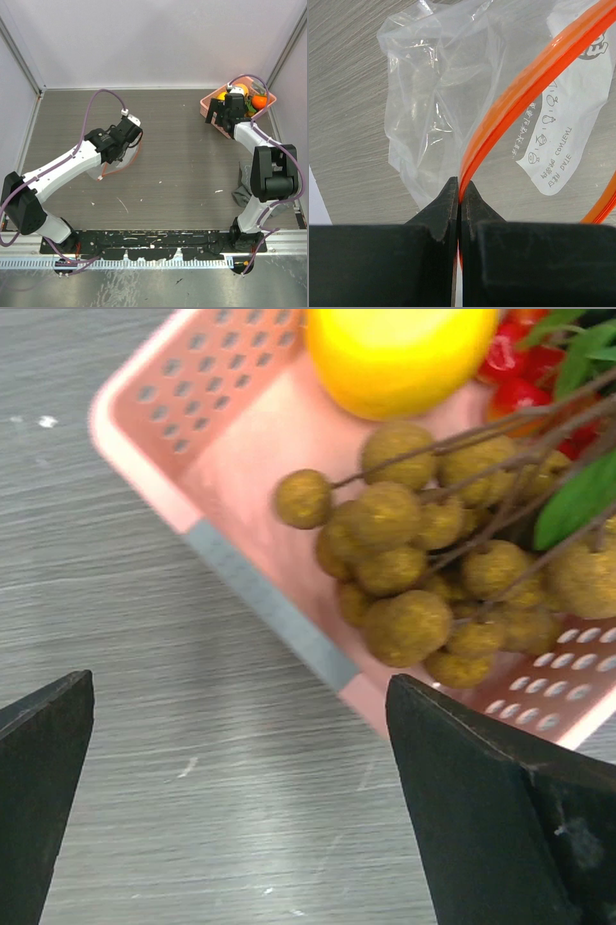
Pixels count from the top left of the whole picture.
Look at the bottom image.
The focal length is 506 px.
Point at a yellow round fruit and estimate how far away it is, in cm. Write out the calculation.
Pixel: (399, 347)
Opposite edges: (313, 364), (480, 364)
Size in the image = 480 - 313 = 167 px
Actual size ~ 6.9 cm
Depth = focal length * actual size / size in the image = 506 * 6.9 / 167 = 20.9 cm
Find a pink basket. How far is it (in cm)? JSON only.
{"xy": [227, 572], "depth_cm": 18.1}
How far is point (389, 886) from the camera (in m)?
0.244
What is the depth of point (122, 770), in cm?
26.6
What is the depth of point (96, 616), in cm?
27.4
